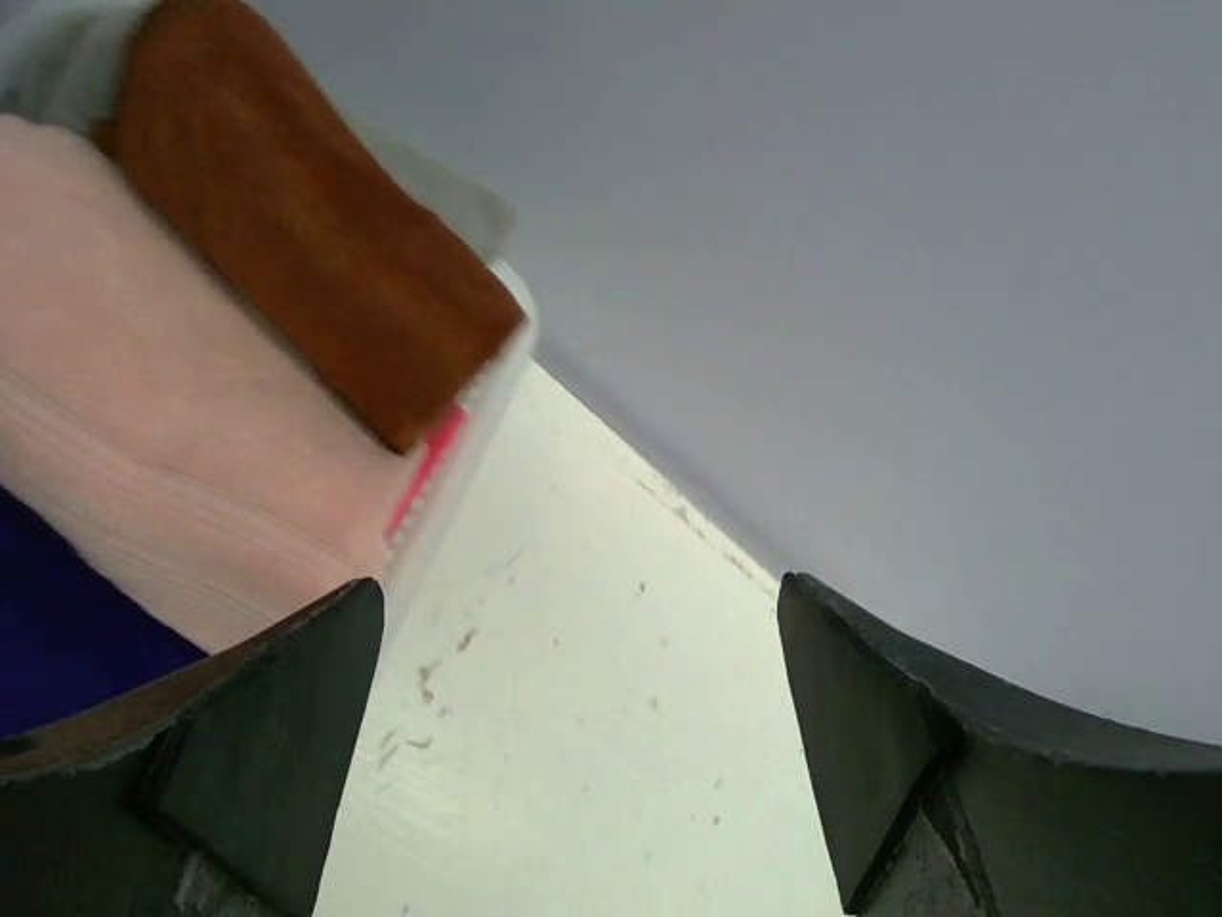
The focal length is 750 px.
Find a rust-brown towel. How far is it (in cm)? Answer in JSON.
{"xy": [226, 134], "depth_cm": 23.5}
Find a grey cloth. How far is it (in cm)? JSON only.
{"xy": [62, 46], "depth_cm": 29.1}
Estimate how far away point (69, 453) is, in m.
0.218
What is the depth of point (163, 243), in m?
0.249
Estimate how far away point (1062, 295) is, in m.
0.349
